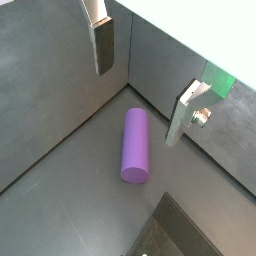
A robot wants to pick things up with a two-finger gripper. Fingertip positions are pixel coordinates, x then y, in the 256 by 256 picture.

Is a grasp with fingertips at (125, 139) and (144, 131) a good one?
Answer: No

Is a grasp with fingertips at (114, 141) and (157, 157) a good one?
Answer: Yes

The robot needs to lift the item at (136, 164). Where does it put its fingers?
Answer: [[117, 145], [153, 148]]

